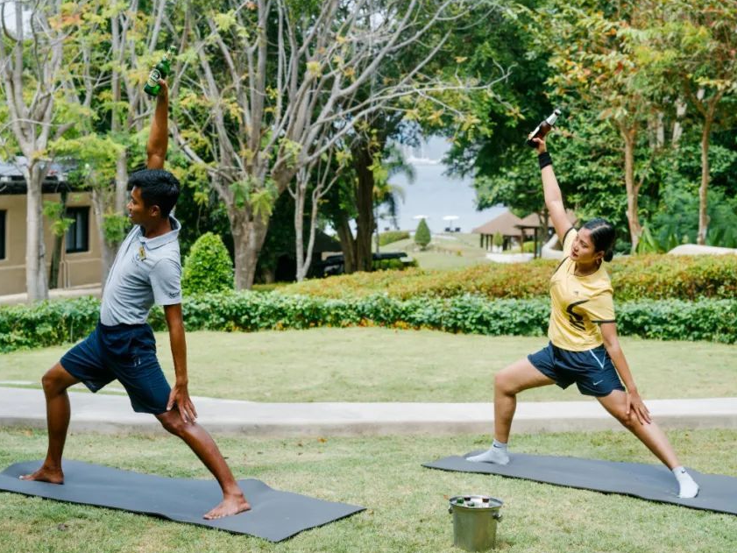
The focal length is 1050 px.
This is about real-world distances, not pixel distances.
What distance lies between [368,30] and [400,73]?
9.64 feet

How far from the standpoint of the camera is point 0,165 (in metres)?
26.0

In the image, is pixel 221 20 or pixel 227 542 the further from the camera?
pixel 221 20

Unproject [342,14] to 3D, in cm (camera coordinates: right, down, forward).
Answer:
(-64, -638, 2568)

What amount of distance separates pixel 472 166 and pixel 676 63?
16.1m

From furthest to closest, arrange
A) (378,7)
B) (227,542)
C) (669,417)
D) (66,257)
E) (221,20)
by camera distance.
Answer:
1. (66,257)
2. (378,7)
3. (221,20)
4. (669,417)
5. (227,542)

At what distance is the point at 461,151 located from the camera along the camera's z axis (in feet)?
115

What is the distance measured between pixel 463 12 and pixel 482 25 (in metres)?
3.43

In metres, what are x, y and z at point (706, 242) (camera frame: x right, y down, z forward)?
(7.54, -0.76, 23.38)

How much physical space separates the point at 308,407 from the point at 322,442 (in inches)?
38.0

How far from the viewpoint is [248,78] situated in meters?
23.4

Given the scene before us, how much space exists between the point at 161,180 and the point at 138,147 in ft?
44.5

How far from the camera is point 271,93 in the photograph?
75.4ft

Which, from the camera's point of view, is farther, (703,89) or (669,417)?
(703,89)

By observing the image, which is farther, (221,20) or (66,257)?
(66,257)

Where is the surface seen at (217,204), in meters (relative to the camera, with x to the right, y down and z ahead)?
(-4.20, -2.00, 29.41)

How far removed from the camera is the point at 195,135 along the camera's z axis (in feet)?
70.0

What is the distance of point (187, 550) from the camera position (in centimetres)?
516

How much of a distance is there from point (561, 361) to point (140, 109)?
15091mm

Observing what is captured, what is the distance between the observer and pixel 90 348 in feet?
19.7

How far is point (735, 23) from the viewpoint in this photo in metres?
17.4

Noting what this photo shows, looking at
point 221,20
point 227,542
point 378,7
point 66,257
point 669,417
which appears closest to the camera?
point 227,542

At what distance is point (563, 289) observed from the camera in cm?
648
